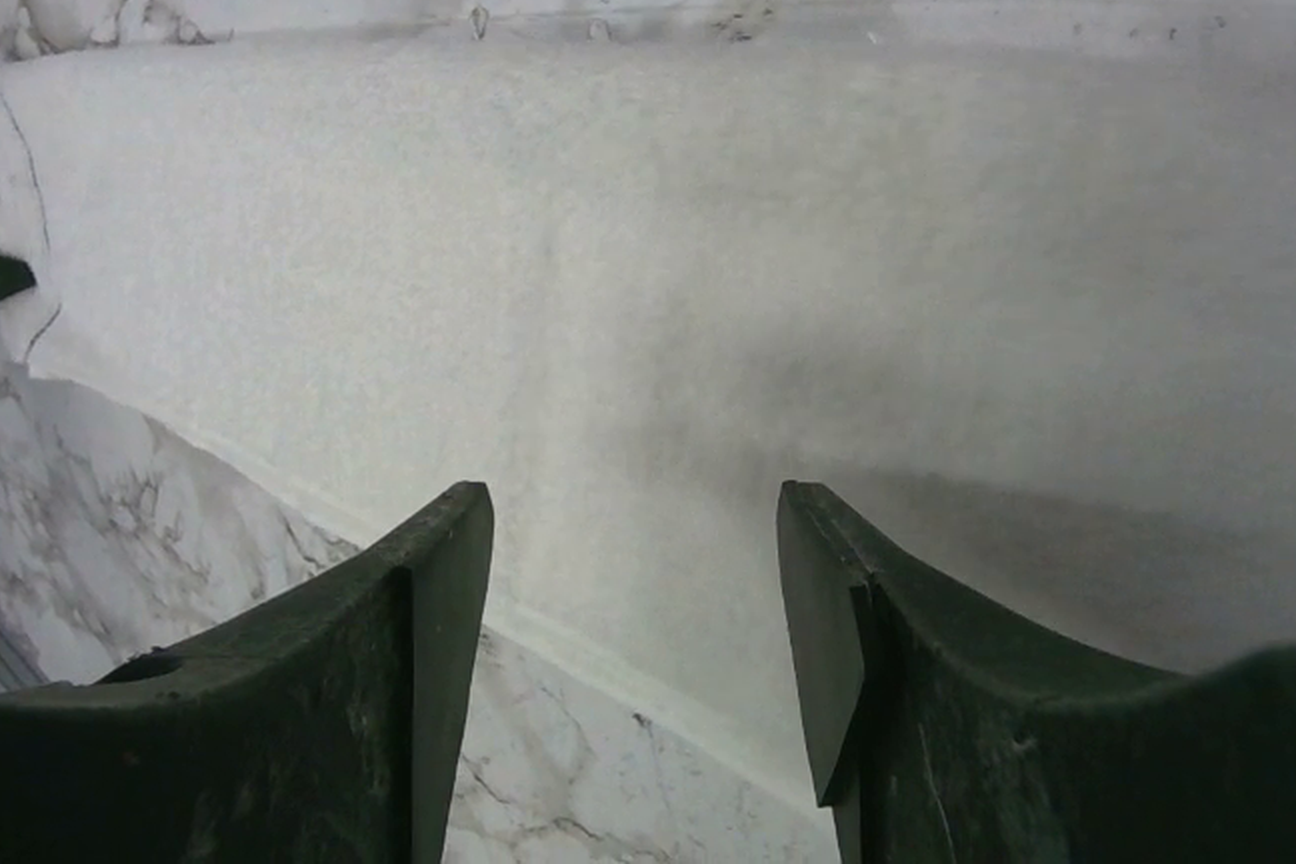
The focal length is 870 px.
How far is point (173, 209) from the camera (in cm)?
32.6
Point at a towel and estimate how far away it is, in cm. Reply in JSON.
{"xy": [1085, 303], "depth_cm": 13.5}
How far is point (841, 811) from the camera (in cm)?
10.5
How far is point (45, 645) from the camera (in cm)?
62.2
